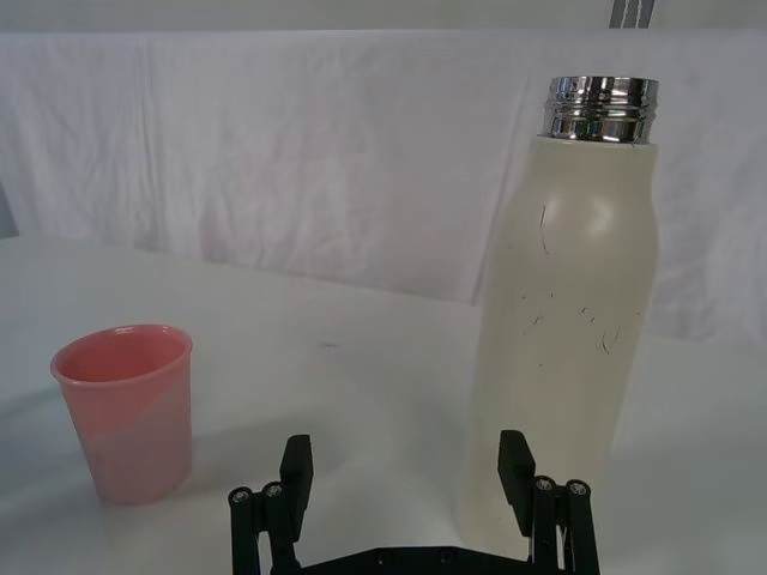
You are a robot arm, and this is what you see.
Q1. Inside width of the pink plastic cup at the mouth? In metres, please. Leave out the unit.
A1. 0.059

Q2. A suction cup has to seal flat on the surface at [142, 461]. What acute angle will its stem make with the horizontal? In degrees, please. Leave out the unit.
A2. 5

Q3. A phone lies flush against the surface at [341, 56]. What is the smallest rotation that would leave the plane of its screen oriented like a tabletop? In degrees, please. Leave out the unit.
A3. 86

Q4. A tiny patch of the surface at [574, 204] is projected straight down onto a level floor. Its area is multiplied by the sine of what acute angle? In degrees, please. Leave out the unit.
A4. 17

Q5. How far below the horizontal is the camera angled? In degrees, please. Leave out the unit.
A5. 20

